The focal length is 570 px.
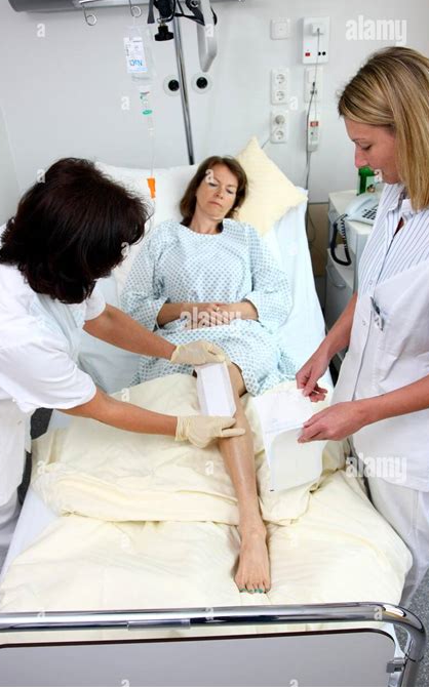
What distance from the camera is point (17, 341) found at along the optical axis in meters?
1.26

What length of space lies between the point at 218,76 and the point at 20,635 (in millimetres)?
2571

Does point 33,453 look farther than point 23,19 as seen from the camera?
No

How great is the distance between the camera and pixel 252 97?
287cm

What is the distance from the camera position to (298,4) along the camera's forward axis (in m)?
2.66

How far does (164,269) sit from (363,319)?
3.81 ft

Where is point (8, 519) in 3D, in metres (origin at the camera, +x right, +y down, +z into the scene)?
(-0.61, 0.52, 1.69)

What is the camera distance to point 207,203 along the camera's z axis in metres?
2.47

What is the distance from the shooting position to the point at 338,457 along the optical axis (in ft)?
5.38

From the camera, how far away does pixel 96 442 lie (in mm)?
1699

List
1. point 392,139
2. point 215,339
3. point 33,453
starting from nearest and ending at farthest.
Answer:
1. point 392,139
2. point 33,453
3. point 215,339

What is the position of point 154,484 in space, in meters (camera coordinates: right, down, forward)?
(-0.16, 0.38, 1.53)

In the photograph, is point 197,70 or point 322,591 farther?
point 197,70

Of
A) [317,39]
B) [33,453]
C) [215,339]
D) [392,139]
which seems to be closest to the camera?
[392,139]

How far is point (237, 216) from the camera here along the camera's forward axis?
8.55 feet

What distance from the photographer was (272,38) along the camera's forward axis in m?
2.72

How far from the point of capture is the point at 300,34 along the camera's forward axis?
272 centimetres

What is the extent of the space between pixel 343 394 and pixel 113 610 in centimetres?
83

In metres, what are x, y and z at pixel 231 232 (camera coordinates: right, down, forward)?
(0.07, -0.48, 2.49)

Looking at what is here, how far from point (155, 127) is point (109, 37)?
0.46 meters

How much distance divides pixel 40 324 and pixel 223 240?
1280 millimetres

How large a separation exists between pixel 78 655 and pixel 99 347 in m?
1.45
